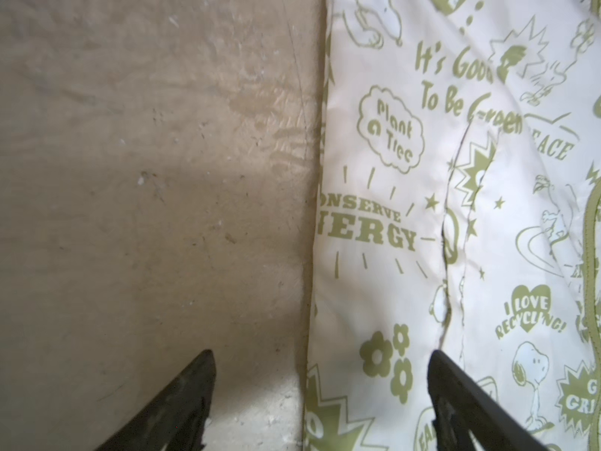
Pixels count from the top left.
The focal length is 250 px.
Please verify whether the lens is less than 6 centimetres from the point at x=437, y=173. No.
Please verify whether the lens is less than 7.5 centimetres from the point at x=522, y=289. No.
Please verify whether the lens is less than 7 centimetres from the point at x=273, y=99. No.
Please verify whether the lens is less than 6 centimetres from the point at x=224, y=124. No.
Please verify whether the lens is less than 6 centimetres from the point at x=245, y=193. No.
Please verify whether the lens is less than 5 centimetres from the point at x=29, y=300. No.
